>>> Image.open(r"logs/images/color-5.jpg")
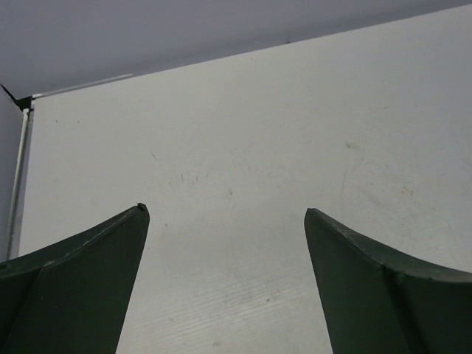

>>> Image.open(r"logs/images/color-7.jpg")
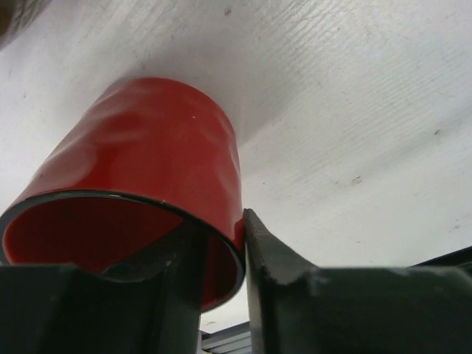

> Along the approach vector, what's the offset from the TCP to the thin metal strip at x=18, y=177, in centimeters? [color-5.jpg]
around 19.8 centimeters
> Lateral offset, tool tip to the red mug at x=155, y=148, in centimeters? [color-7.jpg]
left 2.1 centimeters
